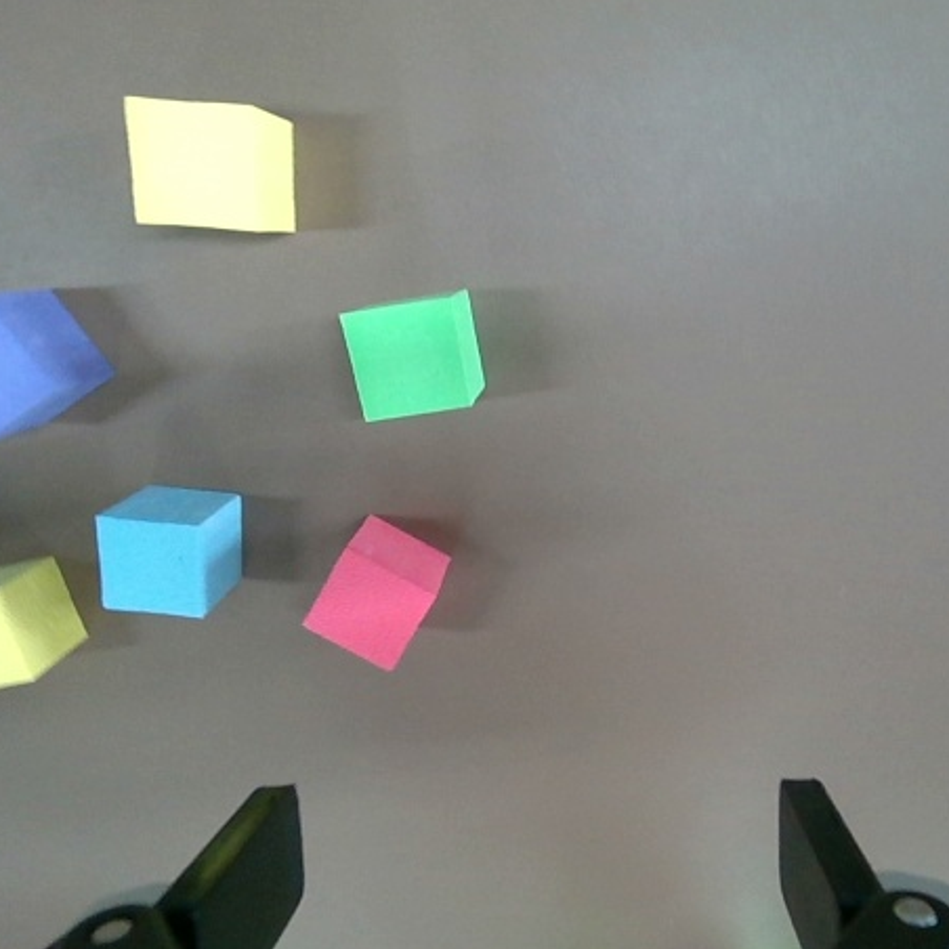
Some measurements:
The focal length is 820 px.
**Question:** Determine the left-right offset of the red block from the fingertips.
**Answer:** Left 11.5 cm.

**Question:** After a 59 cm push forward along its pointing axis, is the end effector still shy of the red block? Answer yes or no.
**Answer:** No.

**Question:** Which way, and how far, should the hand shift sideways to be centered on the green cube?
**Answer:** Left 8.5 cm.

